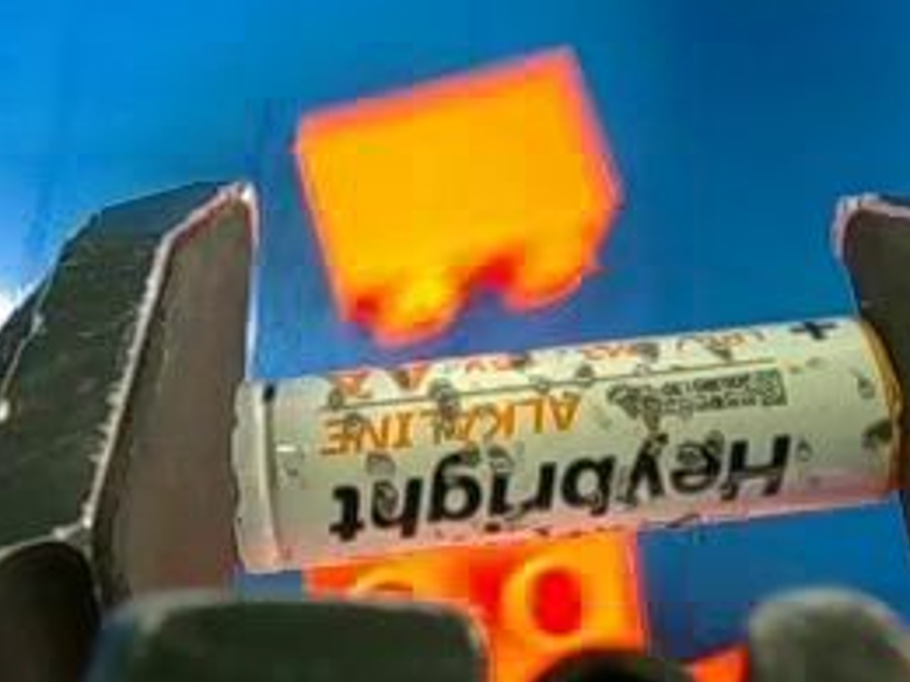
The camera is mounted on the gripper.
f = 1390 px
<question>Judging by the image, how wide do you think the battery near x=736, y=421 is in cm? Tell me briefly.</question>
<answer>roughly 1.3 cm</answer>
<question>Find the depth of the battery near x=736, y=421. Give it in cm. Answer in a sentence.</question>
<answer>The battery near x=736, y=421 sits about 9.3 cm away.</answer>
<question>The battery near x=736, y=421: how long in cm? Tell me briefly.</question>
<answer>Best guess, 4.5 cm.</answer>
